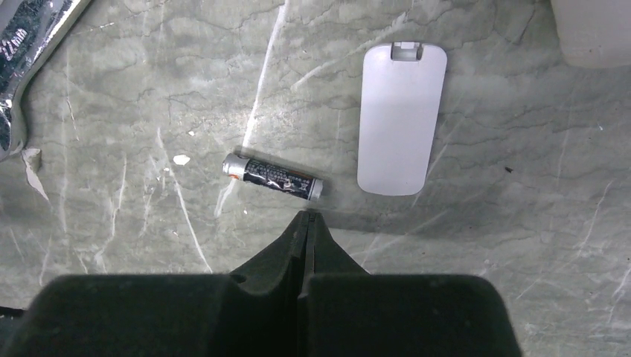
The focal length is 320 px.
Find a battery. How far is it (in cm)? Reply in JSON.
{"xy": [246, 169], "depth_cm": 13.9}
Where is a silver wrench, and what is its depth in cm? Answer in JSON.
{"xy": [36, 20], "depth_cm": 12.2}
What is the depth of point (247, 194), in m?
0.15
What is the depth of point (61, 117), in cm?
14.5
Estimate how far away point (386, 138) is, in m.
0.12
